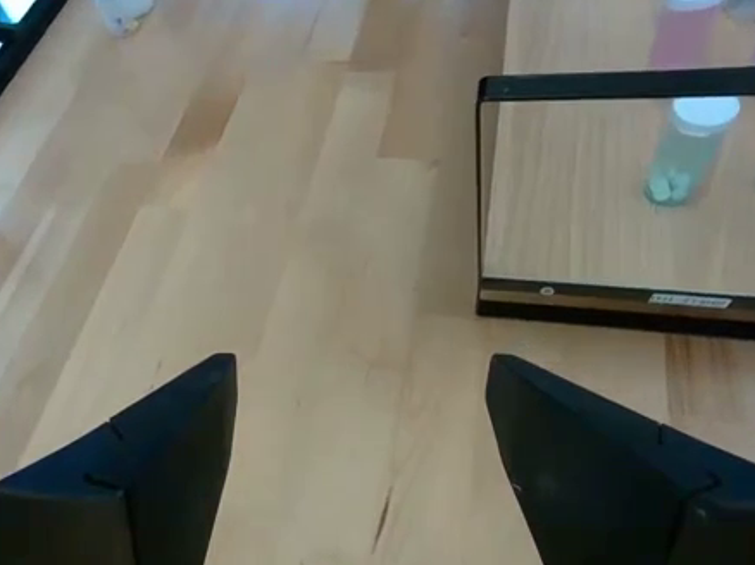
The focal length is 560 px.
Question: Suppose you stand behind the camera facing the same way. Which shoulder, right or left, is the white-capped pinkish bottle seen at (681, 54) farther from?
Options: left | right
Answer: left

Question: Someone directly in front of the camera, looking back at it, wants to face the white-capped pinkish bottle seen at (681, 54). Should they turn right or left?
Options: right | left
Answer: left

